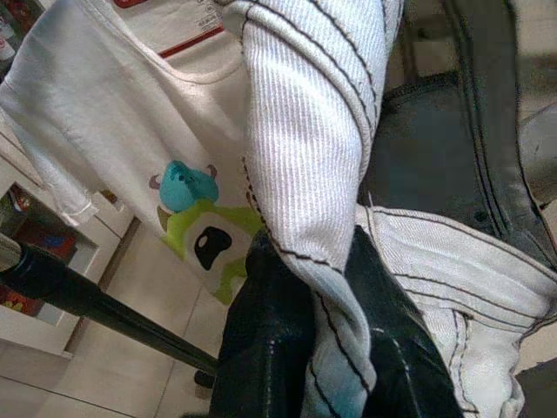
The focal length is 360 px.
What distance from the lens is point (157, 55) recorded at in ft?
1.168

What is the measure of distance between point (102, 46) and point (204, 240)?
12.43 inches

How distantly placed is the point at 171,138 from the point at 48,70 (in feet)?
0.453

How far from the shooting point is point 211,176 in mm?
490

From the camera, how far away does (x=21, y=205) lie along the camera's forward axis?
2.810 feet

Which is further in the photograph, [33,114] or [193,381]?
[193,381]

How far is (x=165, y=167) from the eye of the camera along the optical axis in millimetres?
457

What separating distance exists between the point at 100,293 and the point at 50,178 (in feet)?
0.623

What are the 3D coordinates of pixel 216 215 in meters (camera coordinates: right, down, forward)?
(-0.101, 0.007, 0.548)

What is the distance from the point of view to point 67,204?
0.447 m

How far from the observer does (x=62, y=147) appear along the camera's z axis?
1.278 feet

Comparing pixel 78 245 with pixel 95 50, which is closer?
pixel 95 50

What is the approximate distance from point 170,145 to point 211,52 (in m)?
0.122

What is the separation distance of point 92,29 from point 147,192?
0.669 ft

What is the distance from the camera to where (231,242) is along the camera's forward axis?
1.949 ft

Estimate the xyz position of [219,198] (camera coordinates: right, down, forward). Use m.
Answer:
(-0.092, -0.019, 0.525)

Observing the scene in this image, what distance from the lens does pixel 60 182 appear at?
0.424 metres

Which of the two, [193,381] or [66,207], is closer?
[66,207]

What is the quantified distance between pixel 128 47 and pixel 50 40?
0.064 metres

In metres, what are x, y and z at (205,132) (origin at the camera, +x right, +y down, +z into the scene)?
(-0.092, -0.094, 0.432)

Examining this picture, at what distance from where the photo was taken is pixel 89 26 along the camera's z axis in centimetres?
32.0
